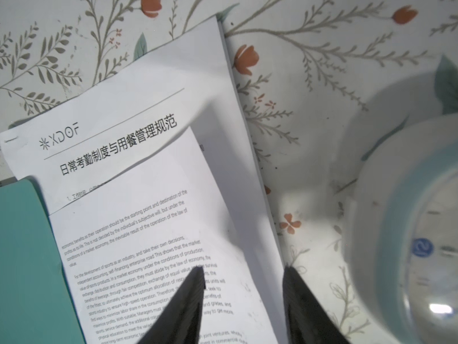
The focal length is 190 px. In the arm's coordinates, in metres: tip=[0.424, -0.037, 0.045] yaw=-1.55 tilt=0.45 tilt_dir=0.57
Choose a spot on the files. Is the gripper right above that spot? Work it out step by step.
Files: pixel (163, 226)
Spot straight below the gripper: (254, 246)
Gap right in the picture ≈ -0.068 m
Gap up in the picture ≈ 0.005 m
Picture right, in the arm's axes = (cos(yaw), sin(yaw)) = (cos(-1.55), sin(-1.55)) = (0.021, -1.000)
Picture up, in the arm's axes = (-sin(yaw), cos(yaw)) = (1.000, 0.021)
Move = gap right × picture right + gap up × picture up = -0.068 × (0.021, -1.000) + 0.005 × (1.000, 0.021) = (0.004, 0.068) m
New position = tip + move = (0.424, -0.037) + (0.004, 0.068) = (0.428, 0.031) m
Distance to move = √(0.004² + 0.068²) = 0.068 m
Lined up (within 0.02 m)? 0.068 ≥ 0.02, so no
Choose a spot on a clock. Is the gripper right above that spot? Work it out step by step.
Clock: pixel (455, 238)
Spot straight below the gripper: (254, 246)
Gap right in the picture ≈ 0.086 m
Gap up in the picture ≈ 0.025 m
Picture right, in the arm's axes = (cos(yaw), sin(yaw)) = (cos(-1.55), sin(-1.55)) = (0.021, -1.000)
Picture up, in the arm's axes = (-sin(yaw), cos(yaw)) = (1.000, 0.021)
Move = gap right × picture right + gap up × picture up = 0.086 × (0.021, -1.000) + 0.025 × (1.000, 0.021) = (0.027, -0.085) m
New position = tip + move = (0.424, -0.037) + (0.027, -0.085) = (0.451, -0.122) m
Distance to move = √(0.027² + (-0.085)²) = 0.089 m
Lined up (within 0.02 m)? 0.089 ≥ 0.02, so no
